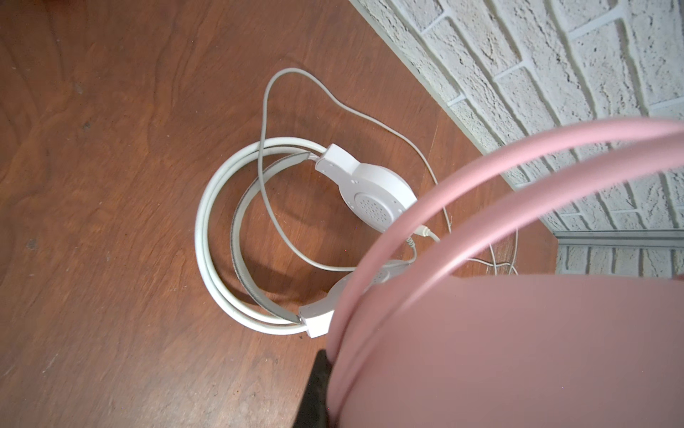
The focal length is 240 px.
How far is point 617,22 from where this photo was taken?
295mm

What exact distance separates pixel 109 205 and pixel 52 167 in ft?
0.137

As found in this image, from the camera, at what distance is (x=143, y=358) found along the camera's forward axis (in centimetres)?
20.7

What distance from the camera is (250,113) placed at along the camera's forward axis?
25.9cm

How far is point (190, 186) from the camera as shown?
22.8cm

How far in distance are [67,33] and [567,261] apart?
1072mm

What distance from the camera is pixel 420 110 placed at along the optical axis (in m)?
0.404

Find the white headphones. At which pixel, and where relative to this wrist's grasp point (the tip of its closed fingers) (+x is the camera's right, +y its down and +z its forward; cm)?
[373,196], offset (4.1, -7.7, 16.2)

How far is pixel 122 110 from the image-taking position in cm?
20.4

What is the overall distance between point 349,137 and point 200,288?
9.54 inches

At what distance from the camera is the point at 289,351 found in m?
0.274

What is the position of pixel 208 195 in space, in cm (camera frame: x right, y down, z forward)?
(-10.7, -2.1, 20.1)

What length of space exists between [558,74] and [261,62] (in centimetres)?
43.5

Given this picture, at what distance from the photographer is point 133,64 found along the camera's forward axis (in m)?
0.208

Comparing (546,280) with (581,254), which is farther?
(581,254)

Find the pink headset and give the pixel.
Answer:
(518, 334)

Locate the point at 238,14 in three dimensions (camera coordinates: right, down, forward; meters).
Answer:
(-0.104, -0.207, 0.255)

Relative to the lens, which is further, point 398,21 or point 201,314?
point 398,21

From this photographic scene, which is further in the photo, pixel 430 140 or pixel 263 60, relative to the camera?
pixel 430 140
